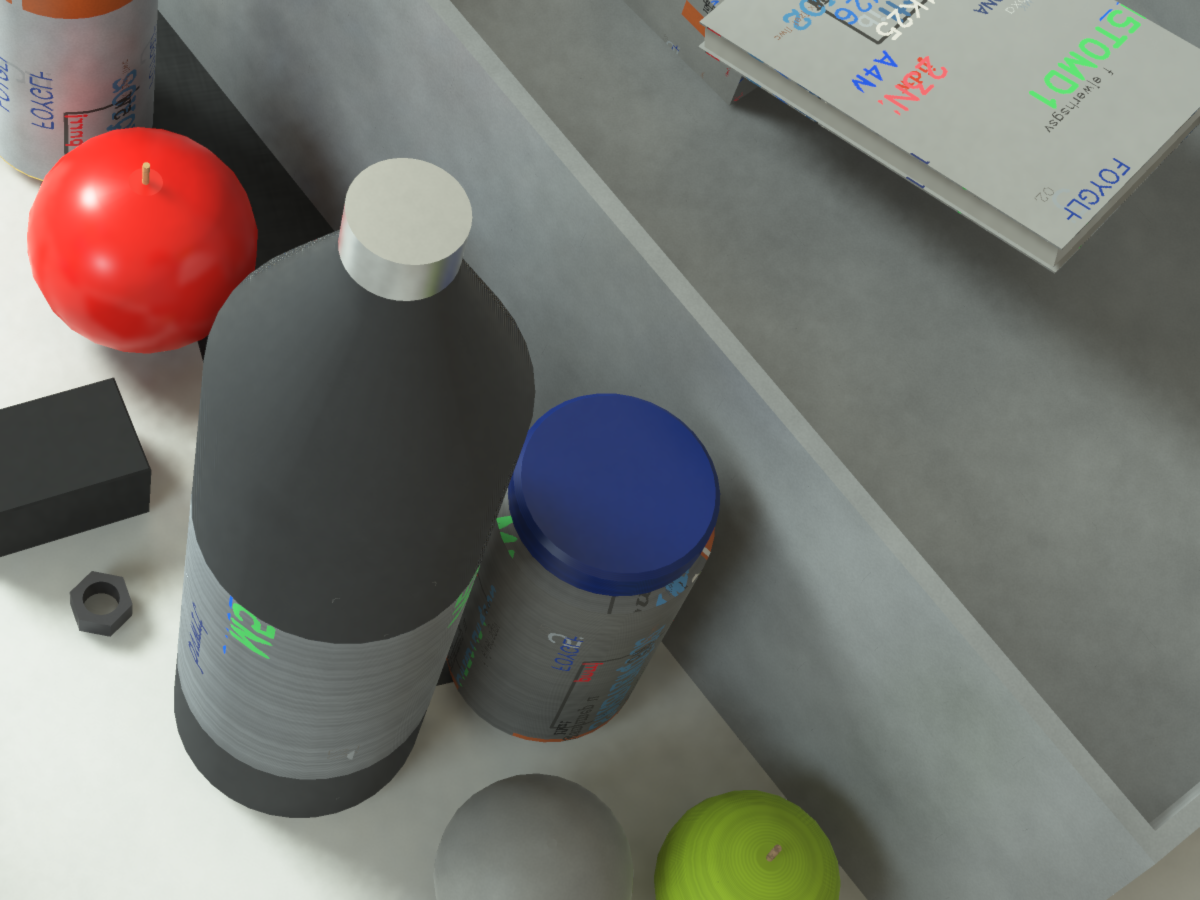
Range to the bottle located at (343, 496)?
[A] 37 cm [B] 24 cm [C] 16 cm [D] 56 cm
[D]
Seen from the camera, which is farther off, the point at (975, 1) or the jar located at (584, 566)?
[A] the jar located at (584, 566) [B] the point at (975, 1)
[B]
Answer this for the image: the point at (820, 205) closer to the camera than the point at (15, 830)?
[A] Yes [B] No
[B]
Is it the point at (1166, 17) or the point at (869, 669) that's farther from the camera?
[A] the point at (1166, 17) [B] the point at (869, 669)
[A]
